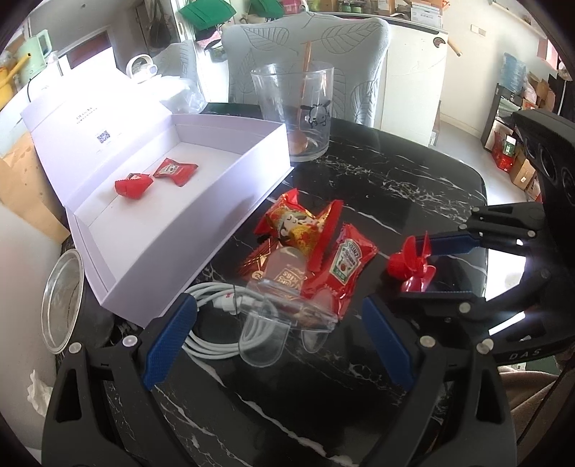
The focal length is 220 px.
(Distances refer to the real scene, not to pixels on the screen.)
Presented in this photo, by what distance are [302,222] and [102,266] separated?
0.664ft

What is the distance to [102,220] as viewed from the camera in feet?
0.78

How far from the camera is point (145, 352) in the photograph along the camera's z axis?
0.201 feet

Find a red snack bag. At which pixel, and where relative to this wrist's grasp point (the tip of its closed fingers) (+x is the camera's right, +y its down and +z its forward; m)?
[299, 223], offset (0.013, -0.040, 0.020)

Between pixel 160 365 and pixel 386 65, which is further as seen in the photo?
pixel 386 65

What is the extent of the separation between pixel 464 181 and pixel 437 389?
276 millimetres

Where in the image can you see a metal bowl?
(60,297)

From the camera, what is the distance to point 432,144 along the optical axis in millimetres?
1426

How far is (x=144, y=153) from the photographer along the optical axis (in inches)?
11.08

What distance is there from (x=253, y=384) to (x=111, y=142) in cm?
35.2

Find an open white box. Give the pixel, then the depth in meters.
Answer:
(173, 201), 0.235 meters

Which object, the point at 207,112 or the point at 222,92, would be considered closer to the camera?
the point at 207,112

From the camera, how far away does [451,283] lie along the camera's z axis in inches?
5.47

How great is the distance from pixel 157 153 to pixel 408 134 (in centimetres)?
164.7

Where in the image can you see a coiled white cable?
[211, 333]

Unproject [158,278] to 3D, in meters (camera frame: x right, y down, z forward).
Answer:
(-0.088, 0.034, 0.140)

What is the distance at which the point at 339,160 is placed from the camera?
0.25 metres

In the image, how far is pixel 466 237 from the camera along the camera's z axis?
0.12 meters

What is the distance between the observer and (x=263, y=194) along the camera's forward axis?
21.8 centimetres

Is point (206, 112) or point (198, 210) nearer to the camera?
point (198, 210)

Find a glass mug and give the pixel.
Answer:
[299,111]

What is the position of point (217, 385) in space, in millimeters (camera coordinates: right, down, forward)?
(-43, 107, 120)
